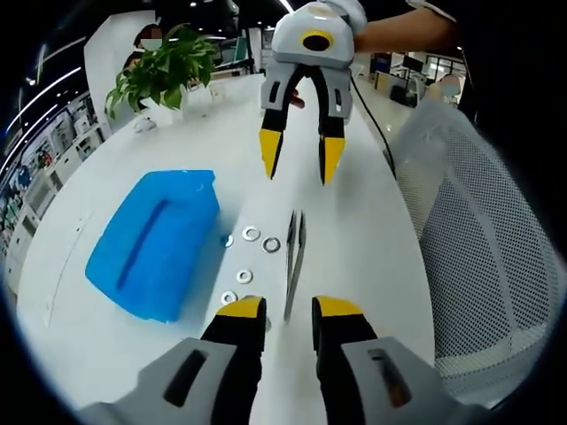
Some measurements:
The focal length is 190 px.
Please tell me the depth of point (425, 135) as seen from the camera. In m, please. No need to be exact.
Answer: Roughly 0.24 metres
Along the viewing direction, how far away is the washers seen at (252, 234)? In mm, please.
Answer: Roughly 204 millimetres
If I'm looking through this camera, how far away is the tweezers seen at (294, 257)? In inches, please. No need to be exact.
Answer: Roughly 7 inches
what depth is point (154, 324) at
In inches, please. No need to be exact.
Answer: Roughly 5 inches
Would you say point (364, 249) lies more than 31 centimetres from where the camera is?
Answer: No
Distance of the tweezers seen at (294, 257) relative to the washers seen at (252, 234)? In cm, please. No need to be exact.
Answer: Roughly 5 centimetres
